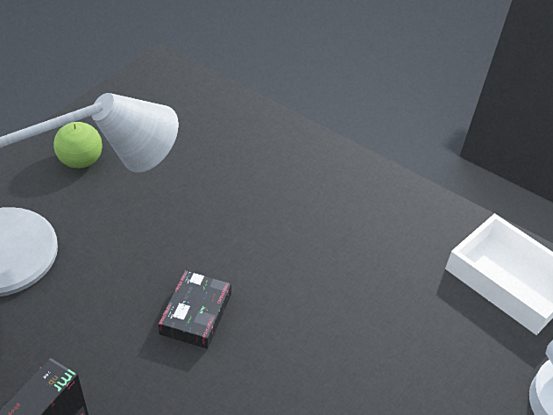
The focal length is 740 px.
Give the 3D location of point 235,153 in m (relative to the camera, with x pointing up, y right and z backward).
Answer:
(0.092, -0.070, -1.258)

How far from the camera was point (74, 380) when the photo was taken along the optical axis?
29.68 inches

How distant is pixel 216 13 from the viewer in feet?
9.409

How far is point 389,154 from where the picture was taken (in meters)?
2.384

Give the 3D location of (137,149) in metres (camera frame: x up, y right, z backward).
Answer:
(0.076, -0.183, -0.979)

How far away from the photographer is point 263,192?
1199mm

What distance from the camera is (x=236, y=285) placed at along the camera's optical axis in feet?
3.508

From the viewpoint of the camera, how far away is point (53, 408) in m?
0.739

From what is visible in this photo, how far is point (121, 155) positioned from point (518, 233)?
0.592 metres

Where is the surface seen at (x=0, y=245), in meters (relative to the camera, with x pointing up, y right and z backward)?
(-0.054, -0.399, -1.069)

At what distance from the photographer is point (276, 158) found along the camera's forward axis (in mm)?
1256

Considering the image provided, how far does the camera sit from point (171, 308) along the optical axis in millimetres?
1002

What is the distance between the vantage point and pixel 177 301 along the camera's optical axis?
1011 millimetres
